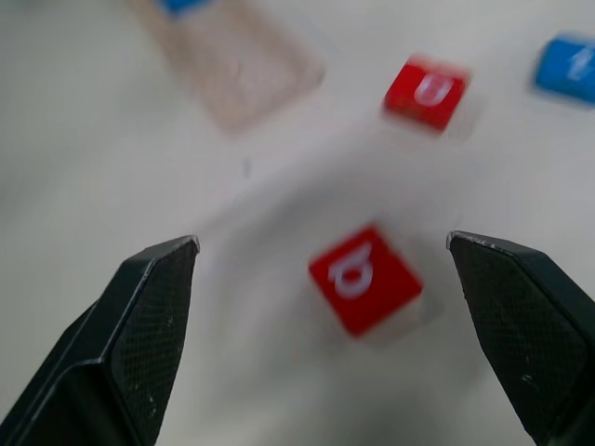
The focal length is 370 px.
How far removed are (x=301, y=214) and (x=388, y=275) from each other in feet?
0.136

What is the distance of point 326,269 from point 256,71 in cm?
11.1

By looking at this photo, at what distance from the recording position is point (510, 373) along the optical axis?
2.98 inches

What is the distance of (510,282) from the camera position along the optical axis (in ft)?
0.247

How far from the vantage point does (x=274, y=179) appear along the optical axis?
0.497 ft

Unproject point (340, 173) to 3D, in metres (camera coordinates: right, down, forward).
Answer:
(0.019, -0.020, 0.148)

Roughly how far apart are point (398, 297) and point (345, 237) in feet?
0.097

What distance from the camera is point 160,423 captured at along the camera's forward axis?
72 millimetres

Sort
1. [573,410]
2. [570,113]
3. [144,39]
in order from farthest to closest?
[144,39], [570,113], [573,410]

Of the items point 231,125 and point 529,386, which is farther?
point 231,125

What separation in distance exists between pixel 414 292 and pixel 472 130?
78 mm

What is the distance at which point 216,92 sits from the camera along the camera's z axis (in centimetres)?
17.7

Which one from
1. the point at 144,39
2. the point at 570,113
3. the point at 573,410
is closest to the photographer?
the point at 573,410

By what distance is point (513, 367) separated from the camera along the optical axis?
75mm

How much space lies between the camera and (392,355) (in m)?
0.107

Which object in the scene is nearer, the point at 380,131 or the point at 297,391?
the point at 297,391

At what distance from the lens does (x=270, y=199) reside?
5.77 inches

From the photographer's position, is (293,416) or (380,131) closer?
(293,416)

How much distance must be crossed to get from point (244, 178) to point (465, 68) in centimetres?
10.9

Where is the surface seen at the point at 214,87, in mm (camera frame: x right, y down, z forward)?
(-39, -66, 179)

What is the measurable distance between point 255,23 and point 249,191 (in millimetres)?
103

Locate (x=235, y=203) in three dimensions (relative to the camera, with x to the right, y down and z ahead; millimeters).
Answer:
(-23, -8, 148)

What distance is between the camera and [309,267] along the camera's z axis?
0.124 metres
